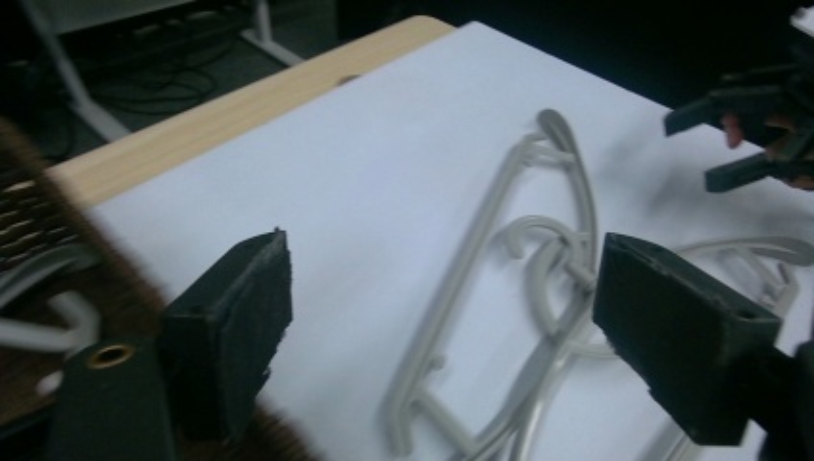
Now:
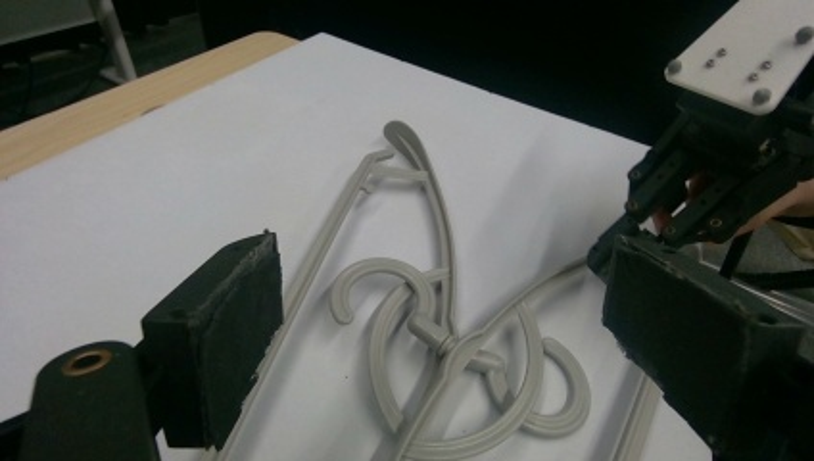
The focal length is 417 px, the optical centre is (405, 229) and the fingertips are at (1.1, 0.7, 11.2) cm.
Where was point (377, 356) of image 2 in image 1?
[538, 284]
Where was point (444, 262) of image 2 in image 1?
[587, 227]
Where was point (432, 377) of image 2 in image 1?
[581, 305]
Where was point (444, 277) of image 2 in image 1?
[588, 238]
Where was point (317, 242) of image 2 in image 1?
[493, 197]
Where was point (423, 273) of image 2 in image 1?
[573, 232]
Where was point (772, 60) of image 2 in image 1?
out of view
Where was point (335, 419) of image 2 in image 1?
[508, 320]
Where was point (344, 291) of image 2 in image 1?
[515, 235]
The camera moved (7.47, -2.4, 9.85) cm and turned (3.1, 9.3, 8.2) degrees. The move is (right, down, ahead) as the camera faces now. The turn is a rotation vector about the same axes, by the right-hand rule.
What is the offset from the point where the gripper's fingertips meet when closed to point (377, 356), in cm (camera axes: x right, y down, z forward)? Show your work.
In image 1: (538, 284)
Lens distortion: small
Without the rotation = (538, 284) rotated by (-3.1, -9.3, -8.2) degrees = (475, 290)
Parallax in x = 475 - 377 = 98 px
Pixels from centre = 475 - 405 = 70 px
Depth = (focal length * move right - pixels from centre * move ahead) / parallax = (417 * 7.47 - 70 * 9.85) / 98 = (3114.99 - 689.5) / 98 = 2425.49 / 98 = 24.7 cm
Right of the camera = (x - centre x) * depth / focal length = (377 - 405) * 24.7 / 417 = -1.7 cm
Down from the camera = (y - centre y) * depth / focal length = (356 - 229) * 24.7 / 417 = 7.5 cm
From the fingertips = (right, down, depth) - fingertips = (-1.7, 7.5, 24.7) - (1.1, 0.7, 11.2) = (-2.8, 6.8, 13.5) cm
Would the fingertips close on that exact spot? no
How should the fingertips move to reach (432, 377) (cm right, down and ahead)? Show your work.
In image 1: (581, 305)
Lens distortion: small
Without the rotation = (581, 305) rotated by (-3.1, -9.3, -8.2) degrees = (517, 304)
Parallax in x = 517 - 432 = 85 px
Pixels from centre = 517 - 405 = 112 px
Depth = (focal length * move right - pixels from centre * move ahead) / parallax = (417 * 7.47 - 112 * 9.85) / 85 = (3114.99 - 1103.2) / 85 = 2011.79 / 85 = 23.7 cm
Right of the camera = (x - centre x) * depth / focal length = (432 - 405) * 23.7 / 417 = 1.5 cm
Down from the camera = (y - centre y) * depth / focal length = (377 - 229) * 23.7 / 417 = 8.4 cm
From the fingertips = (right, down, depth) - fingertips = (1.5, 8.4, 23.7) - (1.1, 0.7, 11.2) = (0.4, 7.7, 12.5) cm
Would the fingertips close on that exact spot? no
